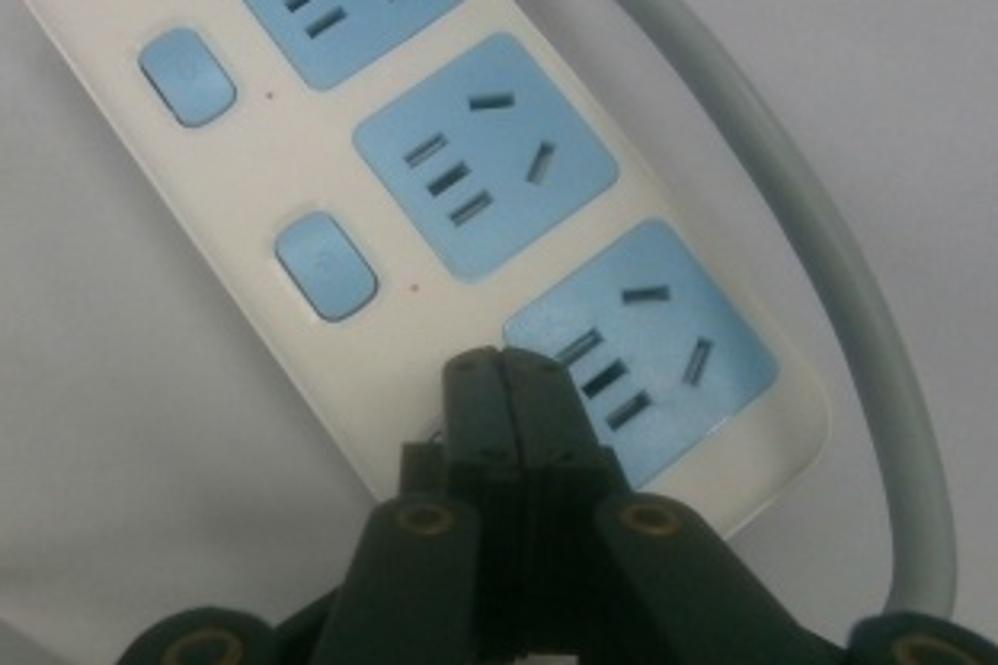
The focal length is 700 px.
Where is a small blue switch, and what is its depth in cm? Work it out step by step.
Pixel: (187, 75)
Edges: (160, 96), (212, 59)
Size in pixels = √((212 − 160)² + (96 − 59)²) = 64 px
Real size ≈ 1.1 cm
Depth = focal length × real size ÷ size in pixels = 700 × 1.1 ÷ 64 = 12.0 cm
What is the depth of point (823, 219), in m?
0.148
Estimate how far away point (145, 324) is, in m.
0.142
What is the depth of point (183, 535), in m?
0.136
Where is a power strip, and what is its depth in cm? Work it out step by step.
Pixel: (417, 199)
Edges: (264, 334), (587, 97)
Size in pixels = √((587 − 264)² + (334 − 97)²) = 401 px
Real size ≈ 6.8 cm
Depth = focal length × real size ÷ size in pixels = 700 × 6.8 ÷ 401 = 11.9 cm
